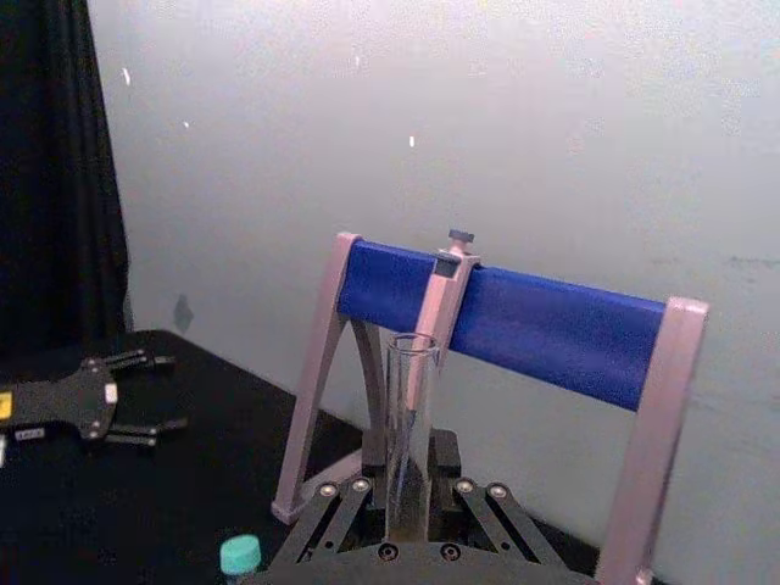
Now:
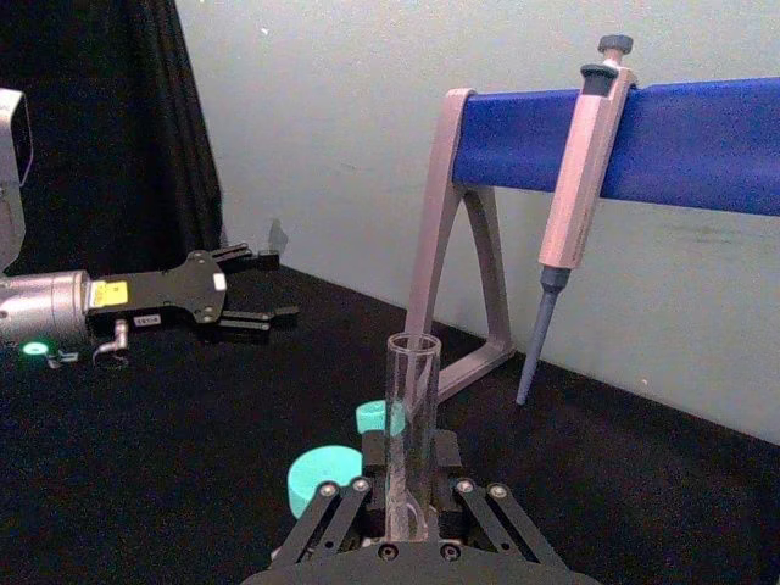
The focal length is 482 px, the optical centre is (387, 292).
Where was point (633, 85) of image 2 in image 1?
[476, 264]
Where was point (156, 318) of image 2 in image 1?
[39, 432]
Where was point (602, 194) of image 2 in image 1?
[451, 346]
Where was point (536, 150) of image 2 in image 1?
[404, 300]
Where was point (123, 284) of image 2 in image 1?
[8, 396]
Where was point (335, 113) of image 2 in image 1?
[247, 211]
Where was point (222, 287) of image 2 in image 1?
[113, 398]
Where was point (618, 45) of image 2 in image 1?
[461, 238]
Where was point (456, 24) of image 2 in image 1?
[356, 162]
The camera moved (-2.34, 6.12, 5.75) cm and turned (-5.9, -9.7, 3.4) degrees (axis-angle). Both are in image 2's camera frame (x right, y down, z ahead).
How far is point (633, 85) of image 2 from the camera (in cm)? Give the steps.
Same point in image 1: (476, 264)
Lens distortion: small
Without the rotation = (476, 264) rotated by (5.9, 9.7, -3.4) degrees = (562, 203)
Parallax in y = 203 - 85 = 118 px
Pixels from centre = 203 - 292 = -89 px
Depth = (focal length · move down - pixels from centre · move ahead) / parallax = (482 · 6.12 - (-89) · 5.75) / 118 = (2949.84 - (-511.75)) / 118 = 3461.59 / 118 = 29.3 cm
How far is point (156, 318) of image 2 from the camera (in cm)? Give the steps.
Same point in image 1: (39, 432)
Lens distortion: small
Without the rotation = (39, 432) rotated by (5.9, 9.7, -3.4) degrees = (163, 385)
Parallax in y = 385 - 318 = 67 px
Pixels from centre = 385 - 292 = 93 px
Depth = (focal length · move down - pixels from centre · move ahead) / parallax = (482 · 6.12 - 93 · 5.75) / 67 = (2949.84 - 534.75) / 67 = 2415.09 / 67 = 36.0 cm
